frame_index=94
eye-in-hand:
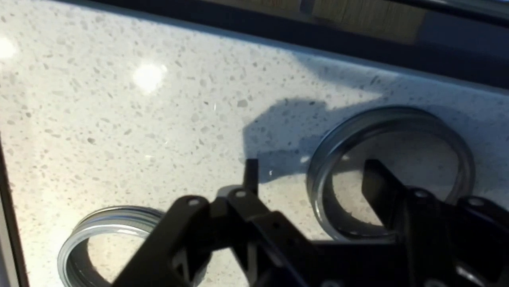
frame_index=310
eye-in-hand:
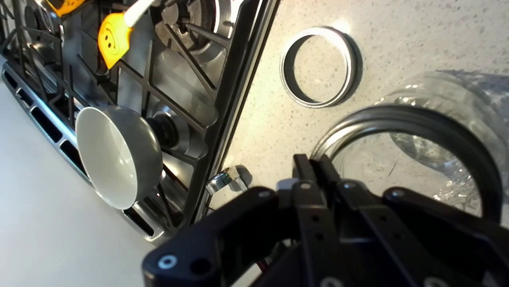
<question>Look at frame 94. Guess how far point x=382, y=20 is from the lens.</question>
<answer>About 18.7 centimetres from the camera.</answer>
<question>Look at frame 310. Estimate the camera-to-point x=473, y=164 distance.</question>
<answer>Roughly 13.7 centimetres.</answer>
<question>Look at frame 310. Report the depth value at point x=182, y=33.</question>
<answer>I'd estimate 44.6 centimetres.</answer>
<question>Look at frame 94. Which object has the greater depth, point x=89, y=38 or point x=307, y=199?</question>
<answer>Point x=307, y=199, I'd say.</answer>
